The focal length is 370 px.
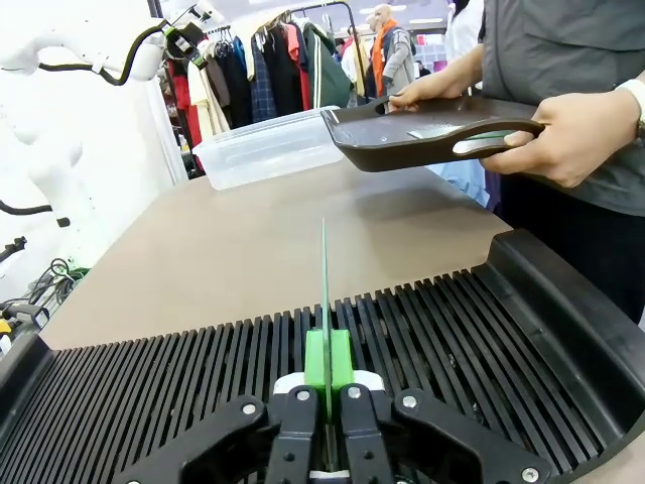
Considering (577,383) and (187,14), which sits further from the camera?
(187,14)

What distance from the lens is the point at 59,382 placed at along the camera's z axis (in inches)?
9.63

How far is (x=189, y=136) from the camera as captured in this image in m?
2.011

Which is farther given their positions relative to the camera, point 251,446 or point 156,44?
point 156,44

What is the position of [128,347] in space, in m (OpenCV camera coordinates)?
(-0.169, 0.084, 0.277)

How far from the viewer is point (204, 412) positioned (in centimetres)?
20.9

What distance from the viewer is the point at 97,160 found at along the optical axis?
1.719 m

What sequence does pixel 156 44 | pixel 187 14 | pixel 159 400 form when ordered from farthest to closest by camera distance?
1. pixel 156 44
2. pixel 187 14
3. pixel 159 400

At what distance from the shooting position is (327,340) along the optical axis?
13.2cm

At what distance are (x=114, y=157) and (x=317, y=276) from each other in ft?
6.153

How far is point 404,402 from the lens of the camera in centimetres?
9.9

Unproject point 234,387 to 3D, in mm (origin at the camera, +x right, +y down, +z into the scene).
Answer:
(-58, 90, 222)

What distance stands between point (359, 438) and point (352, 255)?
28.7 cm

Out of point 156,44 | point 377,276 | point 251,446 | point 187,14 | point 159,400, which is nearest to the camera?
point 251,446

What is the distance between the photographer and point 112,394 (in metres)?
0.228

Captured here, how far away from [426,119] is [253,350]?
46.2cm

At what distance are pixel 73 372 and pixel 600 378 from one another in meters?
0.389

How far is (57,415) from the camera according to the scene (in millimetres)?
209

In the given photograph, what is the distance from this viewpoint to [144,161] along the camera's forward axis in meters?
1.773

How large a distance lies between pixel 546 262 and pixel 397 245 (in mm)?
168

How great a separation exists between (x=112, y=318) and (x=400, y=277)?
31.1 cm

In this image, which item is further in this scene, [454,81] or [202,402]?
[454,81]

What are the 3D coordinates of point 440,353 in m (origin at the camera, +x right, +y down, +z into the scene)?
(0.074, 0.065, 0.216)
